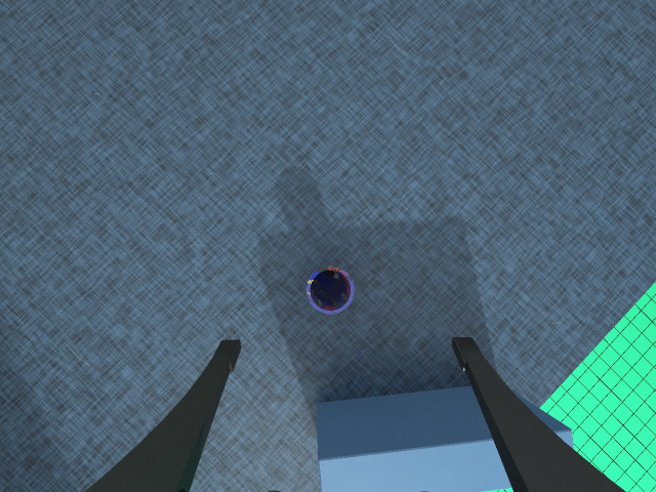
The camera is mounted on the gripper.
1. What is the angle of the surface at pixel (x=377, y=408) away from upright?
approximately 0°
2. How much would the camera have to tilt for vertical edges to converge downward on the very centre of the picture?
approximately 3°
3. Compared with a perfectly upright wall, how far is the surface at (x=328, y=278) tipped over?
approximately 90°
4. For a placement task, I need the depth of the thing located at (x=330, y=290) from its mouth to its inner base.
approximately 4.2 cm
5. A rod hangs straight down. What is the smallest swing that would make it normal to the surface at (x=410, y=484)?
approximately 0°
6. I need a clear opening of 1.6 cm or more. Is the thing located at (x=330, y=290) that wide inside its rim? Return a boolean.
true
